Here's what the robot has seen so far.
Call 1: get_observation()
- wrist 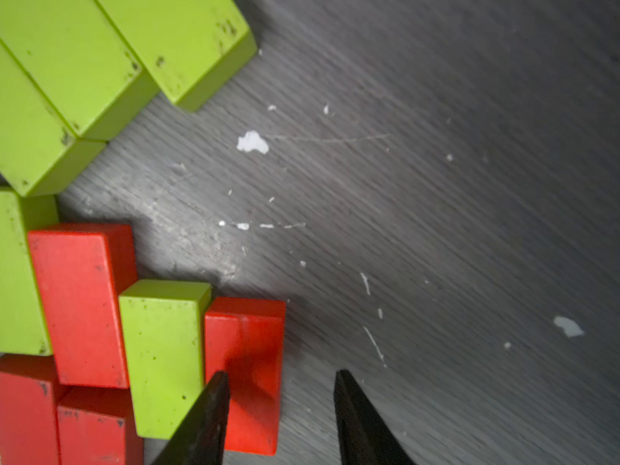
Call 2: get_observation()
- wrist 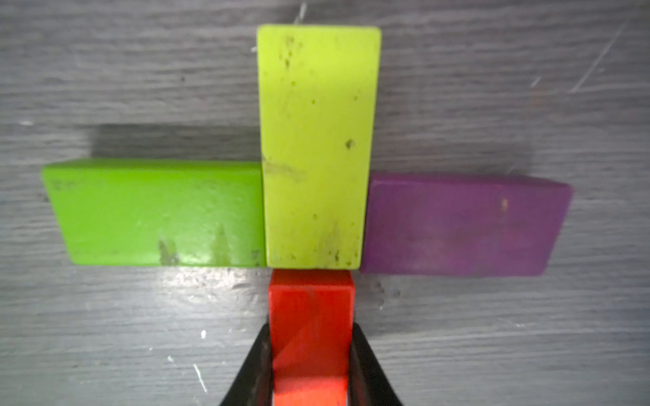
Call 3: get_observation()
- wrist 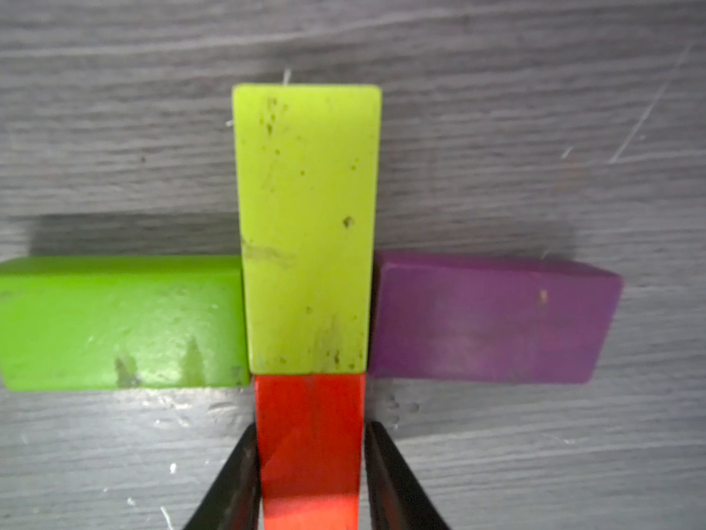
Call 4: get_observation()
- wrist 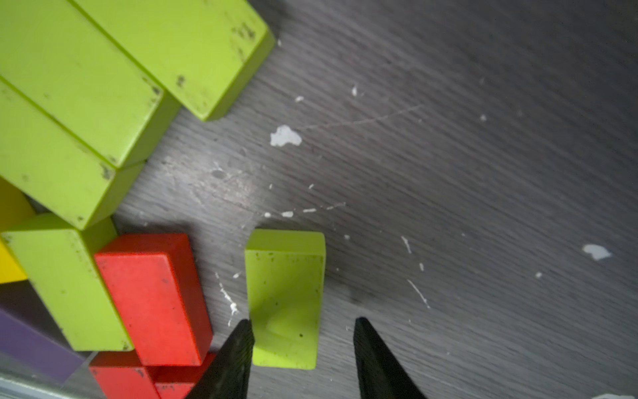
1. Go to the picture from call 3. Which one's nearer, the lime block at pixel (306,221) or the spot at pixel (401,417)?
The lime block at pixel (306,221)
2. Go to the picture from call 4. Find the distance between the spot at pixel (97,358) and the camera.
10.9 cm
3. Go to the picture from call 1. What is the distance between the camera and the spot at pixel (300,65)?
8.2 cm
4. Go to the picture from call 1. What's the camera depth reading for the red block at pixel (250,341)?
9.1 cm
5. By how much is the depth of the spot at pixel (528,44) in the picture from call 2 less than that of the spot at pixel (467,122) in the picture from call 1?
2.5 cm
